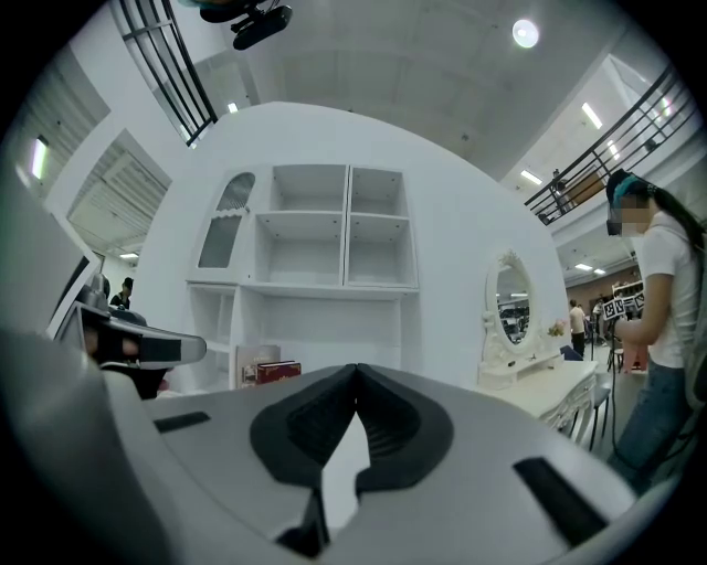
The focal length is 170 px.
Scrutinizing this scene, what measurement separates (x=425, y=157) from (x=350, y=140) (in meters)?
0.660

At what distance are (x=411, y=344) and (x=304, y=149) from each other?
1.503 meters

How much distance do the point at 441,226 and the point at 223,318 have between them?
56.09 inches

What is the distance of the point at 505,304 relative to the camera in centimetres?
94.9

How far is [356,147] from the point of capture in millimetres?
1123

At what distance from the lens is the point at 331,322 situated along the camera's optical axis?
818mm

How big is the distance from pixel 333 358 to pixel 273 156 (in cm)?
146.7

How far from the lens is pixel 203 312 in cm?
64.9

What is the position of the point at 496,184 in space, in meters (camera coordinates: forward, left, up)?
(1.254, -1.420, 0.989)

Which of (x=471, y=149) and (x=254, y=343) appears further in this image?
(x=471, y=149)

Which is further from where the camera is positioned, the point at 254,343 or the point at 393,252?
the point at 393,252

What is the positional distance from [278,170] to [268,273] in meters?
0.572

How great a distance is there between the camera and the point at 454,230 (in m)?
1.018

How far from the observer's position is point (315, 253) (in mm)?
894

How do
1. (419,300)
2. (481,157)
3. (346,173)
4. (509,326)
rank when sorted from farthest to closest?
(481,157) > (509,326) > (346,173) > (419,300)

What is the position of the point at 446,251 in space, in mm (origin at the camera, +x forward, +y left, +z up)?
(972, -569, 196)

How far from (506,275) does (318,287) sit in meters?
1.334

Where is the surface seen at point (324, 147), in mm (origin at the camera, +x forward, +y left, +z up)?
(1090, 254, 1060)

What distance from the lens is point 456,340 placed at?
0.850 meters

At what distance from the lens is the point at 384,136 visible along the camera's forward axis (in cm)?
122.3

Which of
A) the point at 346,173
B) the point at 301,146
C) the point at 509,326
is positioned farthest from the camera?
the point at 301,146

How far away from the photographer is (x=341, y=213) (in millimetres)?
689

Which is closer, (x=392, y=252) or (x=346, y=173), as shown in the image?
(x=346, y=173)
